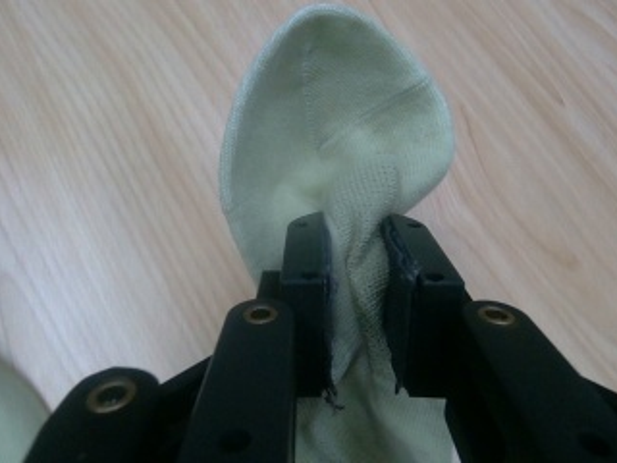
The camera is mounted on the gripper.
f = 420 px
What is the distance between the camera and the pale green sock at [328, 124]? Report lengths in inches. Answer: 4 inches
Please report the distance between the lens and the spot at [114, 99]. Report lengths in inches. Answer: 8 inches
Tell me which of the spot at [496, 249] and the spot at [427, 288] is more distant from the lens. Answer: the spot at [496, 249]
